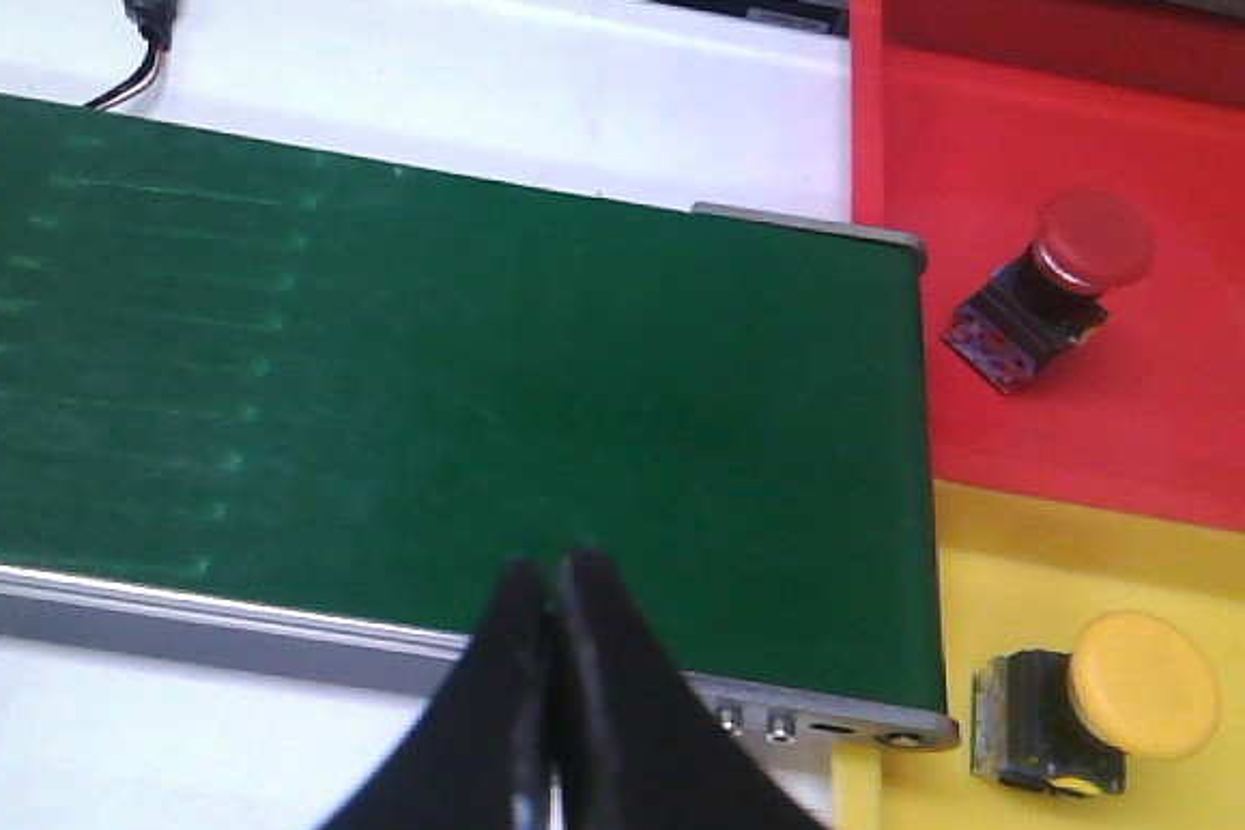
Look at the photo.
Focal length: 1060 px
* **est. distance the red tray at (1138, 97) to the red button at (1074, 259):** 19.8 centimeters.
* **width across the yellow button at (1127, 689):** 3.8 centimeters.
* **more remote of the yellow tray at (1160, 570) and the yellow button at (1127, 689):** The yellow tray.
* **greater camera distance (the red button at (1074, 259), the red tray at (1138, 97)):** The red tray.
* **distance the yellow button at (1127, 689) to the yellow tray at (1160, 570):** 11.0 centimeters.
